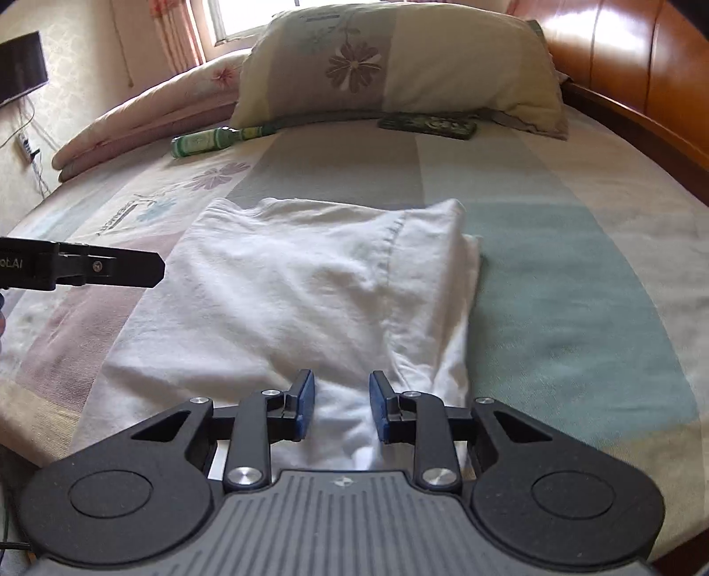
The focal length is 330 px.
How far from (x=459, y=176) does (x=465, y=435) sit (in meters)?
0.322

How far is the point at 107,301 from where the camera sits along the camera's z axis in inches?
10.67

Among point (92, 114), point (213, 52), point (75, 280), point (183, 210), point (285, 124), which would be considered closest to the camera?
point (75, 280)

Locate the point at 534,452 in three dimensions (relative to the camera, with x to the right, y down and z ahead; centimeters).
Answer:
(4.2, 3.2, 5.8)

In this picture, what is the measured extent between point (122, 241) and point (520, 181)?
50.6 cm

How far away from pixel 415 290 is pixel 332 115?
1.733 feet

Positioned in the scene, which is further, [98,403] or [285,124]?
[285,124]

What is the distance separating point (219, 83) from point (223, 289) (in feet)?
2.698

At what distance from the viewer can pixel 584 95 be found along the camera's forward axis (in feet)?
1.839

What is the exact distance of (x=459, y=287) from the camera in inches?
7.45

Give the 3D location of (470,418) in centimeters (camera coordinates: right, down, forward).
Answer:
(3.6, 3.2, 8.4)

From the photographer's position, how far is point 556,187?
294 millimetres

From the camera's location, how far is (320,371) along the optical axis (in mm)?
162

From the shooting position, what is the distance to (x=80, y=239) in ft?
1.368

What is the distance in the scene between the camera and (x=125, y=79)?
1.765 meters

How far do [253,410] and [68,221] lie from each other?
746mm

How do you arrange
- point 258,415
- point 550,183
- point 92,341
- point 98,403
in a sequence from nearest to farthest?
point 258,415, point 98,403, point 92,341, point 550,183

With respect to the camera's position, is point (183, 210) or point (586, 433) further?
point (183, 210)

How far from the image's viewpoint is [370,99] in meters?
0.517

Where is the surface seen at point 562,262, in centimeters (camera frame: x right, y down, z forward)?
(16.6, -3.1, 20.9)

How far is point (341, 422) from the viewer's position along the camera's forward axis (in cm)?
13.5

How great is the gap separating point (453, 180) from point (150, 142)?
104.6 centimetres

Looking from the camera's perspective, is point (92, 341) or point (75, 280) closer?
point (75, 280)
